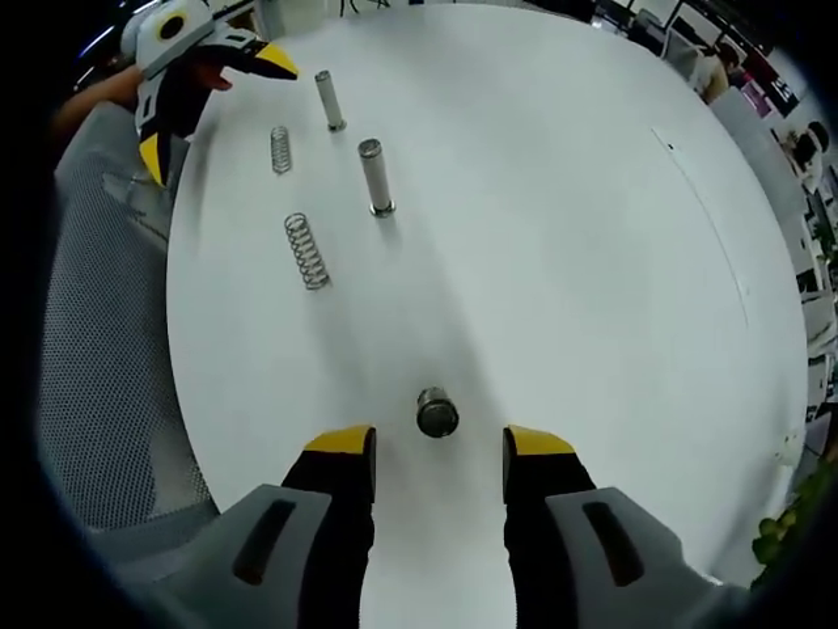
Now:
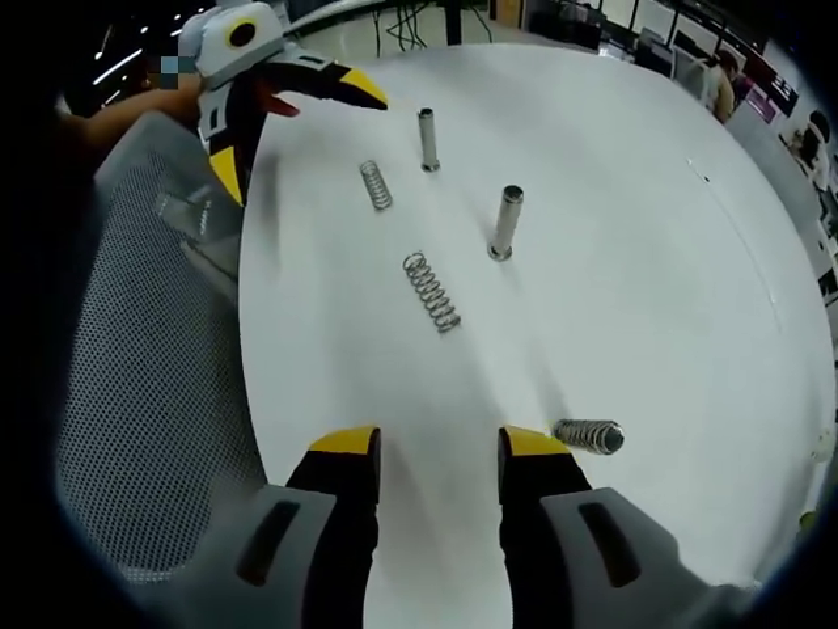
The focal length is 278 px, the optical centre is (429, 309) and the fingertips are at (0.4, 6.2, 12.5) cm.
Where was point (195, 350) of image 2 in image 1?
[131, 310]
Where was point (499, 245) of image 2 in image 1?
[377, 202]
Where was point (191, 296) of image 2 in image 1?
[131, 263]
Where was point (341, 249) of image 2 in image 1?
[244, 214]
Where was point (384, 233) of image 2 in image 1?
[280, 197]
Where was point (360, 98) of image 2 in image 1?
[274, 71]
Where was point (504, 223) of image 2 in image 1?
[370, 179]
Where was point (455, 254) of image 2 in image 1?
[340, 214]
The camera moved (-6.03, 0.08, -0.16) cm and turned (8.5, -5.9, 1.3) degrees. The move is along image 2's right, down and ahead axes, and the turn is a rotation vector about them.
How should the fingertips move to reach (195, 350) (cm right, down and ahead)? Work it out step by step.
Match in image 1: (131, 310)
Lens distortion: too large to triangulate
Depth: about 16.1 cm
Right of the camera: about -18.7 cm
Down from the camera: about 3.3 cm
From the fingertips = (right, down, depth) - fingertips = (-18.7, 3.3, 16.1) - (0.4, 6.2, 12.5) = (-19.1, -2.9, 3.6) cm
Between the fingers? no
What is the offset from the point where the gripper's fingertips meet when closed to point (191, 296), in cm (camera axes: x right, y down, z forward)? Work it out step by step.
Match in image 1: (131, 263)
Lens distortion: too large to triangulate
Depth: about 17.4 cm
Right of the camera: about -20.6 cm
Down from the camera: about -1.1 cm
From the fingertips = (right, down, depth) - fingertips = (-20.6, -1.1, 17.4) - (0.4, 6.2, 12.5) = (-21.0, -7.3, 4.9) cm
Between the fingers? no
